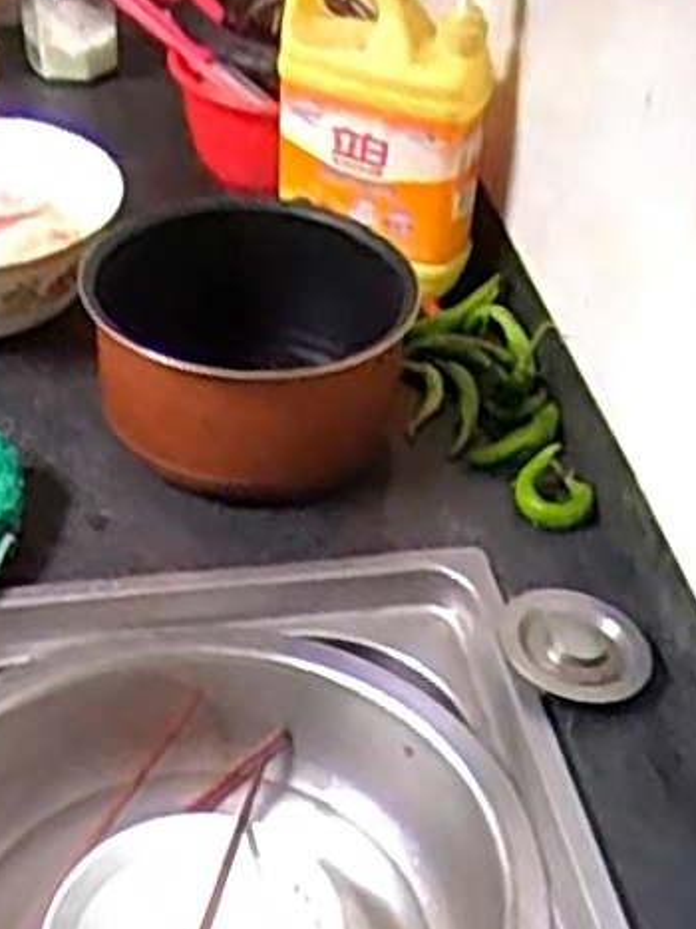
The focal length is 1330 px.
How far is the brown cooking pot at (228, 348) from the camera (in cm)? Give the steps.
Endpoints: (79, 298), (419, 298)
Physical size ~ 22.4 cm
Size in the image = 419 - 79 = 340 px
Depth = focal length * physical size / size in the image = 1330 * 22.4 / 340 = 87.6 cm
